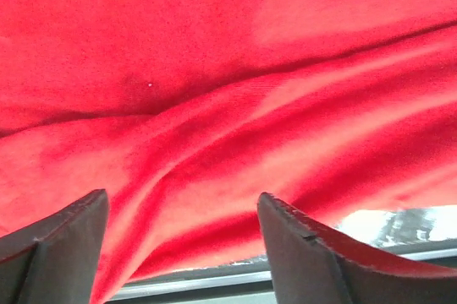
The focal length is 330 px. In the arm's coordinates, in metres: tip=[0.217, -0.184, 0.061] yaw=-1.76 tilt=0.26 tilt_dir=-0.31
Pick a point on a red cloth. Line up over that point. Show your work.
Red cloth: at (187, 83)
Spot straight below the gripper: (182, 154)
Gap right in the image ≈ 0.002 m
Gap up in the image ≈ 0.035 m
Image right, in the arm's axes = (cos(yaw), sin(yaw)) = (cos(-1.76), sin(-1.76)) = (-0.188, -0.982)
Image up, in the arm's axes = (-sin(yaw), cos(yaw)) = (0.982, -0.188)
Move = gap right × image right + gap up × image up = 0.002 × (-0.188, -0.982) + 0.035 × (0.982, -0.188) = (0.034, -0.009) m
New position = tip + move = (0.217, -0.184) + (0.034, -0.009) = (0.251, -0.193) m
Distance to move = √(0.034² + (-0.009)²) = 0.035 m
Lined up to begin with (within 0.02 m)? 0.035 ≥ 0.02, so no
